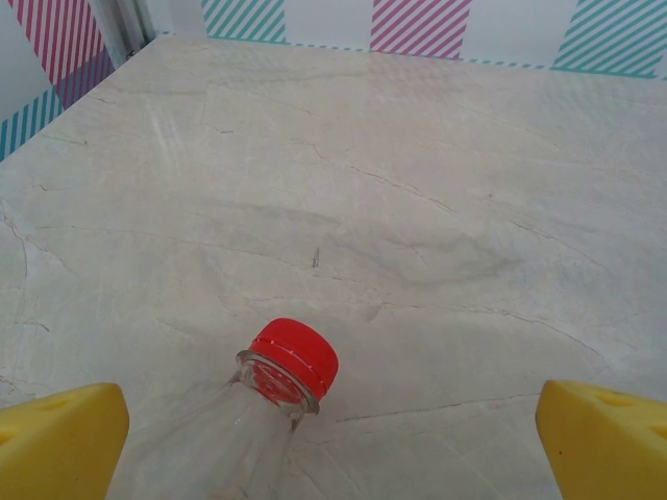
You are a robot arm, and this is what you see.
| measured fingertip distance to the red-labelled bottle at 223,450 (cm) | 7.8 |
